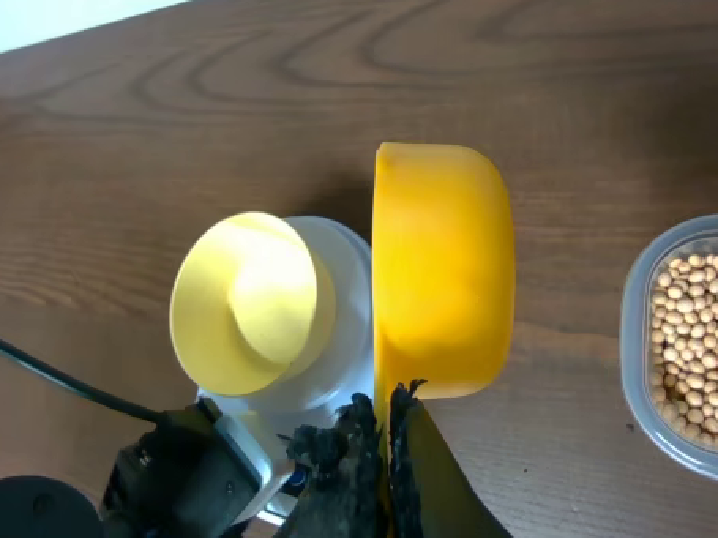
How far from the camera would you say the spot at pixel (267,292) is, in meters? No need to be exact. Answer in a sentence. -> In camera coordinates, the spot at pixel (267,292) has a depth of 0.37 m.
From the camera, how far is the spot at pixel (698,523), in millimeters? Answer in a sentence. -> Along the camera's viewing axis, the spot at pixel (698,523) is 267 mm out.
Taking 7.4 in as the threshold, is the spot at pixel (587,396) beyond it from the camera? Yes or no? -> yes
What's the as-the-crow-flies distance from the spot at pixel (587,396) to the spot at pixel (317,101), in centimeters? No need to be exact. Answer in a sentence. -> The spot at pixel (587,396) and the spot at pixel (317,101) sit about 32 cm from each other.
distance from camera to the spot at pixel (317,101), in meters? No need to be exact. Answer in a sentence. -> The spot at pixel (317,101) has a depth from the camera of 0.45 m.
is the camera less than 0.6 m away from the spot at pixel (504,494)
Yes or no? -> yes
